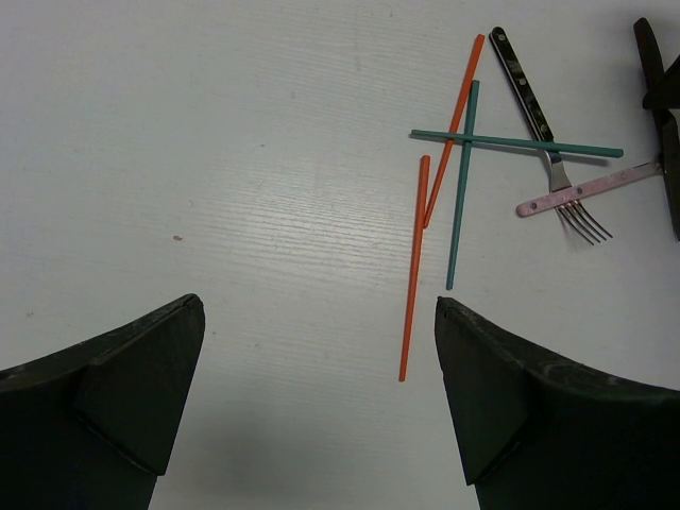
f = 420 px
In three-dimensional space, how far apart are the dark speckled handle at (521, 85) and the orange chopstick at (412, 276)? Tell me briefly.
Best guess: 19.9 centimetres.
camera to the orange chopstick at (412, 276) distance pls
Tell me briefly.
The depth is 34.1 centimetres.
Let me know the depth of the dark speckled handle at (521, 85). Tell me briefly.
Estimated at 36.7 centimetres.
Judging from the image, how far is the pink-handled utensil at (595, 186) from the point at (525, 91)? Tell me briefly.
10.4 centimetres
